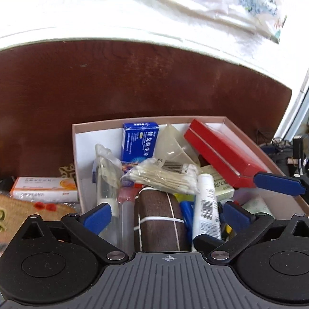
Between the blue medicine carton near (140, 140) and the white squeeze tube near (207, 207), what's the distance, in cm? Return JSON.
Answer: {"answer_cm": 14.5}
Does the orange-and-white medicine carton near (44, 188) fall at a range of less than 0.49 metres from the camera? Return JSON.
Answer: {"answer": true}
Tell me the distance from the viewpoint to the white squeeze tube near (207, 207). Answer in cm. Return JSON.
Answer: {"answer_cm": 20.8}
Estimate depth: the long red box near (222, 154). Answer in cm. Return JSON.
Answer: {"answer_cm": 25.4}
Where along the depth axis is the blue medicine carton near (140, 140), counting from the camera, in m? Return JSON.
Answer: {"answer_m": 0.282}
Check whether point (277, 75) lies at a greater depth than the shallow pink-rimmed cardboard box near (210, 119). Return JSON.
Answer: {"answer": true}
